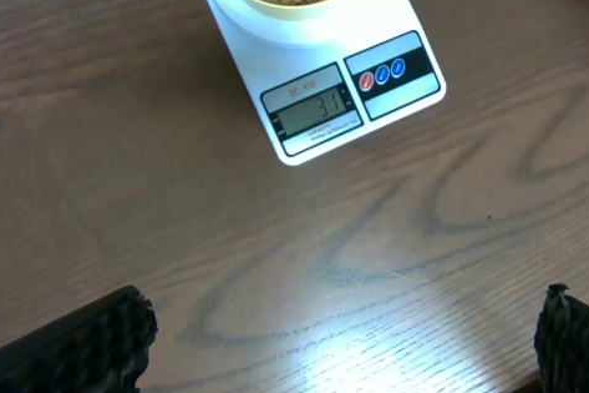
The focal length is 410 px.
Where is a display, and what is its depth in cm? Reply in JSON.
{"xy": [319, 109], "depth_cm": 32.4}
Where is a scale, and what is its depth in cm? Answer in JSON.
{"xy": [339, 69], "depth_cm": 32.5}
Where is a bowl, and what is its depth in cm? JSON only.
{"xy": [284, 11], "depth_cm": 27.0}
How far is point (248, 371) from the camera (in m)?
0.314
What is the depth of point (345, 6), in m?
0.314
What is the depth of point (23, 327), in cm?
30.0
